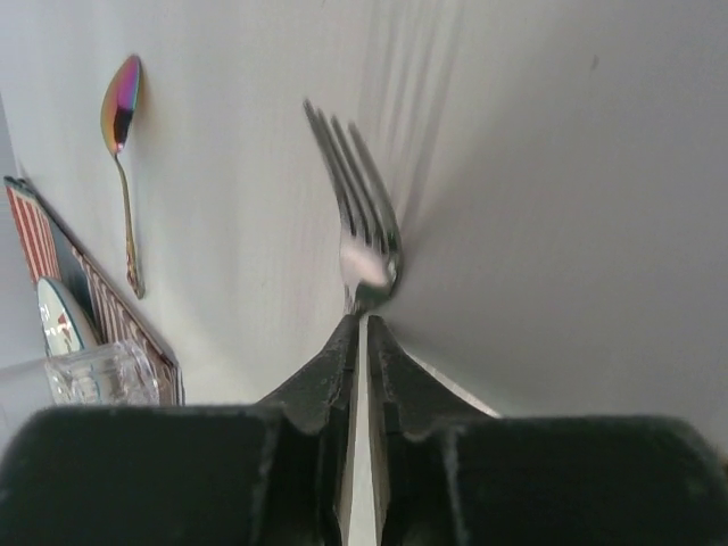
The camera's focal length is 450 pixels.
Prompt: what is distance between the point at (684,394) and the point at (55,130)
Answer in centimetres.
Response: distance from the point at (684,394) to the point at (55,130) is roughly 45.1 centimeters

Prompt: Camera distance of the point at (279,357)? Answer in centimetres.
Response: Seen from the camera, the point at (279,357) lies at a depth of 20.2 centimeters.

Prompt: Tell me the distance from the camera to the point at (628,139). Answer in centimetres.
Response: The z-distance from the camera to the point at (628,139) is 8.7 centimeters.

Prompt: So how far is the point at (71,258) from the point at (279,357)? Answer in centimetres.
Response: distance from the point at (71,258) to the point at (279,357) is roughly 33.6 centimeters

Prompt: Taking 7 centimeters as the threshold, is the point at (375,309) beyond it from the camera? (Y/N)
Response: Y

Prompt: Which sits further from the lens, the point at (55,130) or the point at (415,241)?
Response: Of the point at (415,241) and the point at (55,130), the one with the larger depth is the point at (55,130).

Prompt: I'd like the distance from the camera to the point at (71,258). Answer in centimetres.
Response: The depth of the point at (71,258) is 42.4 centimeters.

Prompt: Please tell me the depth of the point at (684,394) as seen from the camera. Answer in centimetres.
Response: In camera coordinates, the point at (684,394) has a depth of 9.1 centimeters.

